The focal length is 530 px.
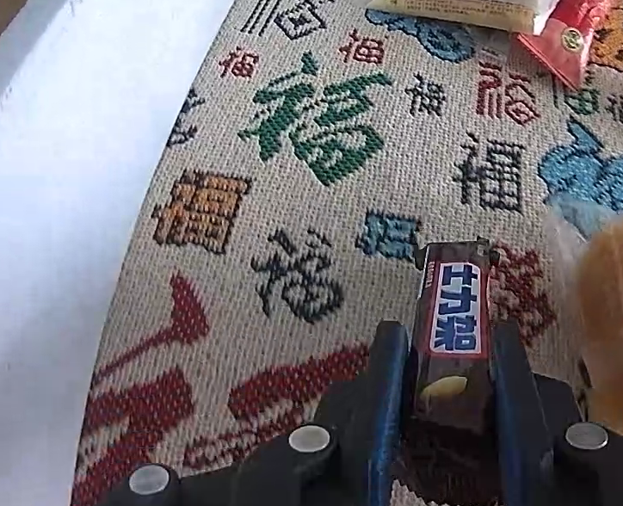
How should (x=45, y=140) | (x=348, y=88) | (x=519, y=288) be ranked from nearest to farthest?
(x=45, y=140), (x=519, y=288), (x=348, y=88)

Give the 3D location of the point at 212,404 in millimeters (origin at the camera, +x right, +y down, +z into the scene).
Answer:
(-35, 51, 174)

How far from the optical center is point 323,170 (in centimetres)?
21.6

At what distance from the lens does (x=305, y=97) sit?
9.22 inches

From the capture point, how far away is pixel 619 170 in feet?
0.713

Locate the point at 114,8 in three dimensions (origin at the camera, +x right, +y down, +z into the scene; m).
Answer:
(-0.065, -0.071, 0.143)

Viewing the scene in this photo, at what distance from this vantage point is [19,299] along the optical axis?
127 mm

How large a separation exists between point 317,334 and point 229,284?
0.037m

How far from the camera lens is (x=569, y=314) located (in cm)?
18.7

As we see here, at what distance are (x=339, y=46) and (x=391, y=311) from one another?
138 mm

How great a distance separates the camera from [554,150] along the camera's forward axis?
8.77 inches

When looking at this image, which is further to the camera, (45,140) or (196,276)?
(196,276)

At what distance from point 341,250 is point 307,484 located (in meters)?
0.130

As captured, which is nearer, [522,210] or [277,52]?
[522,210]

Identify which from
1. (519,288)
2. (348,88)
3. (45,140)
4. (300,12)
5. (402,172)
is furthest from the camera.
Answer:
(300,12)

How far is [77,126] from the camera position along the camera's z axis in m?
0.144

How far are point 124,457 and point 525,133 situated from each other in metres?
0.216

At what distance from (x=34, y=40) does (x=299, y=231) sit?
0.397 feet

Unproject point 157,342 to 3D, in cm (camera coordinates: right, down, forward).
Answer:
(-5.6, 3.2, 18.4)

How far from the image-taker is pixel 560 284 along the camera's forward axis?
0.193 metres

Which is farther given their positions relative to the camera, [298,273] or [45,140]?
[298,273]

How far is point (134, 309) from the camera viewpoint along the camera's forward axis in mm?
189

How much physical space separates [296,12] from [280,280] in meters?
0.152
